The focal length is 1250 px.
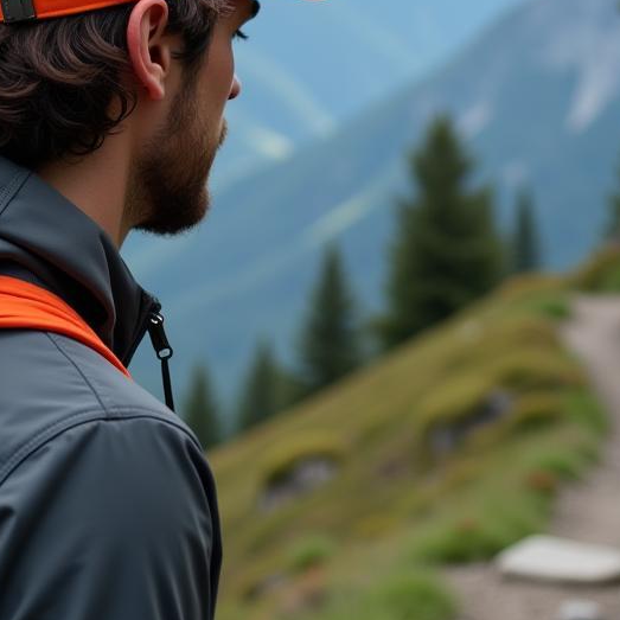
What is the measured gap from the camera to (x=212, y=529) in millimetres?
1795

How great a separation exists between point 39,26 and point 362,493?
65.9 ft

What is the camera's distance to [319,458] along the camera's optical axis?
24.6 m

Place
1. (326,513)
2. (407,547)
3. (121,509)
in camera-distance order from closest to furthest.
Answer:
(121,509) → (407,547) → (326,513)

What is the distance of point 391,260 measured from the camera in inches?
1790

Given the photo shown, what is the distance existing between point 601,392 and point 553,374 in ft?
3.01

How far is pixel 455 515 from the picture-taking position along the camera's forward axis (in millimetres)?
13201

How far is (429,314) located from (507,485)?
2983 centimetres

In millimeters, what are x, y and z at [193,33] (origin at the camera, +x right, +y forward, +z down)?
(-214, 2266, -510)

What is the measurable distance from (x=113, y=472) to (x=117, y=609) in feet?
0.55

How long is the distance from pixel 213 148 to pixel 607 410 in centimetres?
1669

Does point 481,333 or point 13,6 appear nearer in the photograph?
point 13,6

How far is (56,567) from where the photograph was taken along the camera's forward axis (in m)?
1.56

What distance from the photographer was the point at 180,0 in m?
2.23

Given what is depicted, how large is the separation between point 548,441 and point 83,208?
15.2 metres

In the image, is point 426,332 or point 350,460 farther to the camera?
point 426,332

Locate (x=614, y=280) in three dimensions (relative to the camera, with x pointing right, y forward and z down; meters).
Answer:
(7.41, 30.91, -0.75)

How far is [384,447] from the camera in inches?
914

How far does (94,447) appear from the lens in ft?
5.31

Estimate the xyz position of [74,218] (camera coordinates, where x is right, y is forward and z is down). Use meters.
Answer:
(-0.39, 2.04, -0.15)

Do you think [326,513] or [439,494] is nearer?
[439,494]

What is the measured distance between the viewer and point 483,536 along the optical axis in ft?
39.5

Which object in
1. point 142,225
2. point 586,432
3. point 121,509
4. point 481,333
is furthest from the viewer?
point 481,333
